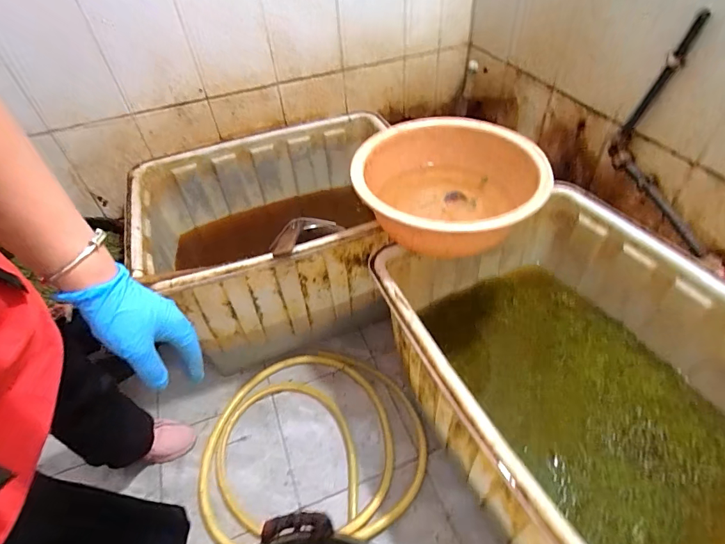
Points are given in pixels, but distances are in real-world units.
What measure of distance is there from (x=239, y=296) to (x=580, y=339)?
30.84 inches

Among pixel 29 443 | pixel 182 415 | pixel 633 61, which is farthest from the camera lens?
pixel 182 415

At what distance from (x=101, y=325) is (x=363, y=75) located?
1061 mm

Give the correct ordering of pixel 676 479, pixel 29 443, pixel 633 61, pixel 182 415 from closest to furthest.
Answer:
pixel 29 443 → pixel 676 479 → pixel 633 61 → pixel 182 415

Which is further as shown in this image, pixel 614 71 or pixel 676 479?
pixel 614 71

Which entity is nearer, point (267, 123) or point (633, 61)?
point (633, 61)

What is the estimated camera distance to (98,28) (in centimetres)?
93.2

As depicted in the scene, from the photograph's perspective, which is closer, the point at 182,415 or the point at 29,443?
the point at 29,443

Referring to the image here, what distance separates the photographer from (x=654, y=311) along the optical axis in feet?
2.853

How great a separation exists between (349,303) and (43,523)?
0.687 metres

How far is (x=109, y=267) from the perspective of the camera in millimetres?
373

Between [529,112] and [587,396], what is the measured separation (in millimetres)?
775

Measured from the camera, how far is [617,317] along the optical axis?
0.965 meters

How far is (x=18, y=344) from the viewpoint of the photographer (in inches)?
20.76

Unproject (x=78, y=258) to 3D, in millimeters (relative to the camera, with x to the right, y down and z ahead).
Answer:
(-247, -11, 354)

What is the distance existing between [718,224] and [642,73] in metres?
0.360

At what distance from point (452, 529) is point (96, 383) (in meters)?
0.779

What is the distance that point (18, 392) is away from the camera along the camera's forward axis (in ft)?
1.762

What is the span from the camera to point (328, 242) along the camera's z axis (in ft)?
2.834

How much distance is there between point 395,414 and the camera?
1053 mm

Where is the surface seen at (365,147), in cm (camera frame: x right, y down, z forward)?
(0.5, -25.0, 81.6)

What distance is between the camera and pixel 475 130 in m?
0.885

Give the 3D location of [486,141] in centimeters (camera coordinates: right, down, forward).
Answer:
(26.8, -28.2, 87.7)
